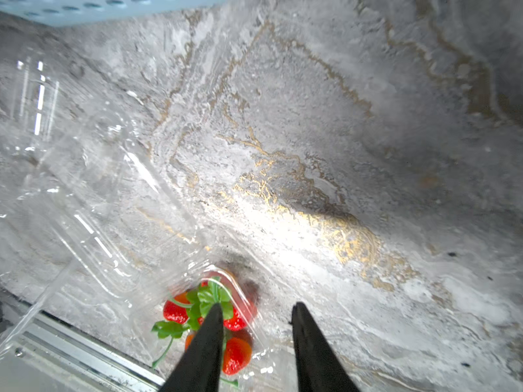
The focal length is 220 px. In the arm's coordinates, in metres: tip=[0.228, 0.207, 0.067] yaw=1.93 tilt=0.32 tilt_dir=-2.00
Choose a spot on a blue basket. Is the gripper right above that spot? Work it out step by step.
Blue basket: at (65, 17)
Spot straight below the gripper: (283, 250)
Gap right in the image ≈ -0.132 m
Gap up in the image ≈ 0.136 m
Image right, in the arm's axes = (cos(yaw), sin(yaw)) = (cos(1.93), sin(1.93)) = (-0.352, 0.936)
Image up, in the arm's axes = (-sin(yaw), cos(yaw)) = (-0.936, -0.352)
Move = gap right * image right + gap up * image up = -0.132 * (-0.352, 0.936) + 0.136 * (-0.936, -0.352) = (-0.081, -0.171) m
Target = tip + move = (0.228, 0.207) + (-0.081, -0.171) = (0.147, 0.036) m
Length of the move = sqrt((-0.081)^2 + (-0.171)^2) = 0.189 m
Lined up (within 0.02 m)? 0.189 >= 0.02, so no
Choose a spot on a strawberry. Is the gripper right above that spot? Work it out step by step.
Strawberry: at (237, 353)
Spot straight below the gripper: (283, 250)
Gap right in the image ≈ -0.030 m
Gap up in the image ≈ -0.076 m
Image right, in the arm's axes = (cos(yaw), sin(yaw)) = (cos(1.93), sin(1.93)) = (-0.352, 0.936)
Image up, in the arm's axes = (-sin(yaw), cos(yaw)) = (-0.936, -0.352)
Move = gap right * image right + gap up * image up = -0.030 * (-0.352, 0.936) + (-0.076) * (-0.936, -0.352) = (0.082, -0.001) m
Target = tip + move = (0.228, 0.207) + (0.082, -0.001) = (0.310, 0.206) m
Length of the move = sqrt(0.082^2 + (-0.001)^2) = 0.082 m
Lined up (within 0.02 m)? 0.082 >= 0.02, so no
